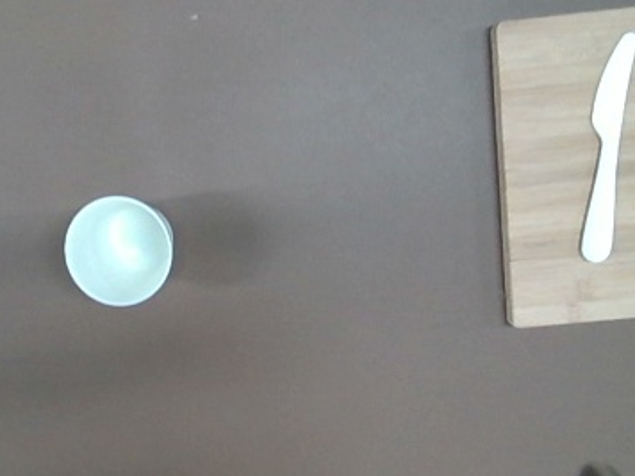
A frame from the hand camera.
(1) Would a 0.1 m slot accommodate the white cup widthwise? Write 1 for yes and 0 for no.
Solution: 1
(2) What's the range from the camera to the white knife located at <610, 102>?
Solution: approximately 0.524 m
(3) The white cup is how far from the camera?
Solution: approximately 0.540 m
